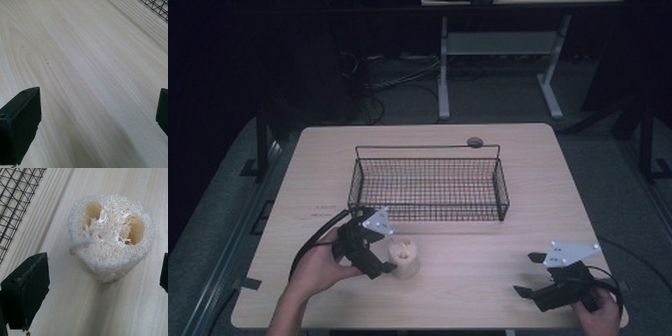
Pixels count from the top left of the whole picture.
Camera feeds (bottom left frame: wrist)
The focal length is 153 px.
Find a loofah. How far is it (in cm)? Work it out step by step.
Location: (111, 234)
Opposite edges: (78, 201), (139, 262)
Size in the image = sqrt((139 - 78)**2 + (262 - 201)**2) = 86 px
Physical size ~ 6.0 cm
Depth = focal length * physical size / size in the image = 153 * 6.0 / 86 = 10.7 cm
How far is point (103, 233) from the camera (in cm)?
10.1
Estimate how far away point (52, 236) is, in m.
0.19
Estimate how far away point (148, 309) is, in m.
0.17
